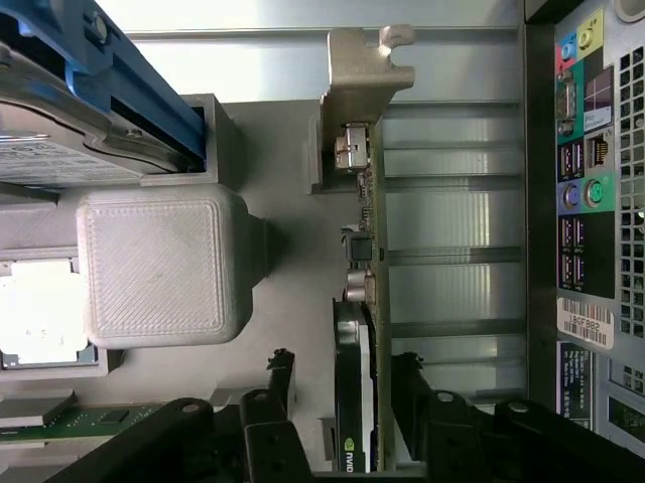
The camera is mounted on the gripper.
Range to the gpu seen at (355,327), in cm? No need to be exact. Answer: 14 centimeters
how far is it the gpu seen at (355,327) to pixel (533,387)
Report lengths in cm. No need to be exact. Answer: 13 centimeters
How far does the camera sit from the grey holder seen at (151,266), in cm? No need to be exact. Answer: 7 centimeters
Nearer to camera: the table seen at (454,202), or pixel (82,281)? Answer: pixel (82,281)
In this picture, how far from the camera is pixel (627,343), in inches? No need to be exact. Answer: 6 inches
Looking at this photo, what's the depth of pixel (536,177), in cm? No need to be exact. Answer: 20 centimeters
